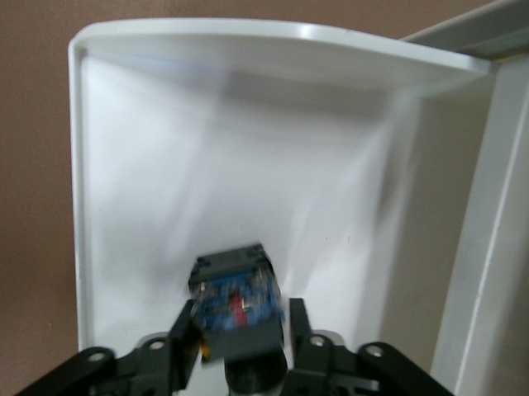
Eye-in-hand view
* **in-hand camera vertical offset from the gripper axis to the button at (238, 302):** Up: 1 centimeter.
